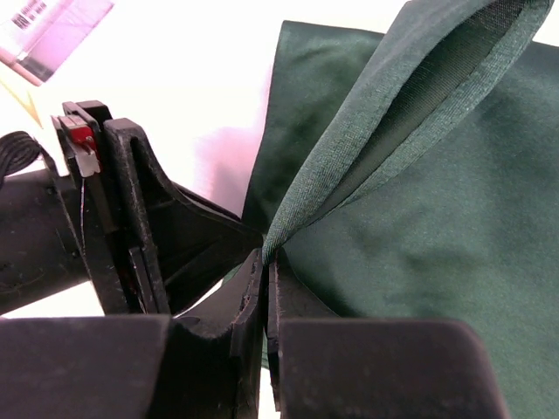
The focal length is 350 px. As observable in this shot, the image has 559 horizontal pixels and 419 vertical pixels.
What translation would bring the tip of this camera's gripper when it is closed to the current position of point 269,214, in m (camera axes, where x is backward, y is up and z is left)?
(-0.090, 0.018, 0.003)

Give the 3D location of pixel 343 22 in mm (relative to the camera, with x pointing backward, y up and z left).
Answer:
(-194, 108, -35)

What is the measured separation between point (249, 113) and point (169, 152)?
0.239ft

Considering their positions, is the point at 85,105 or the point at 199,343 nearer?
the point at 199,343

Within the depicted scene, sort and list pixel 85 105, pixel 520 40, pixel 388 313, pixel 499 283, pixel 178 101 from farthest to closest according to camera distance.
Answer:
pixel 178 101 > pixel 388 313 > pixel 499 283 > pixel 85 105 > pixel 520 40

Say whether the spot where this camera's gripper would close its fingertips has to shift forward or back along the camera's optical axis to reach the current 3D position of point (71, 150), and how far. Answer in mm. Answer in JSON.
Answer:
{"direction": "back", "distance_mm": 21}

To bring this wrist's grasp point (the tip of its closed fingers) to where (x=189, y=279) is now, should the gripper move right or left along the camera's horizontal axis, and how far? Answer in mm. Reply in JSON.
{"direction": "left", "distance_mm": 45}

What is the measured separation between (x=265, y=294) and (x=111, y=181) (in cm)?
8.9

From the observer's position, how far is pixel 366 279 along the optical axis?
220mm

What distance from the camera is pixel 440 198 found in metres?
0.195

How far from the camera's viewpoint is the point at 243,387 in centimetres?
6.0

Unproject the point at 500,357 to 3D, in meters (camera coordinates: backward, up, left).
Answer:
(-0.199, -0.085, -0.128)

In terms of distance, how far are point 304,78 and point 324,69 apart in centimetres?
1.3

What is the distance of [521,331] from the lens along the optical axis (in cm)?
19.4

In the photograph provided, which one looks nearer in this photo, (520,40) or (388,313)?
(520,40)

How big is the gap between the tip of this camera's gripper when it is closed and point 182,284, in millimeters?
63

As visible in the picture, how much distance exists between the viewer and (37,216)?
136 millimetres

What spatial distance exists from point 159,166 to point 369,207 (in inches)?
4.86

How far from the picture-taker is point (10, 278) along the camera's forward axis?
0.439 feet

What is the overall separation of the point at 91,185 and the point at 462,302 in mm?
203

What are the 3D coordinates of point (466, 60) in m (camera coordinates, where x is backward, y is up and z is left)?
(-0.131, 0.058, -0.071)

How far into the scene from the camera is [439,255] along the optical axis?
0.657 ft

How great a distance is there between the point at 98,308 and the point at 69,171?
248mm

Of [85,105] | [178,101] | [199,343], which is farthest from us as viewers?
[178,101]

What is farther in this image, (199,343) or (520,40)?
(520,40)

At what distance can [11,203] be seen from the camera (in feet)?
0.437

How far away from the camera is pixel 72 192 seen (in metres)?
0.128
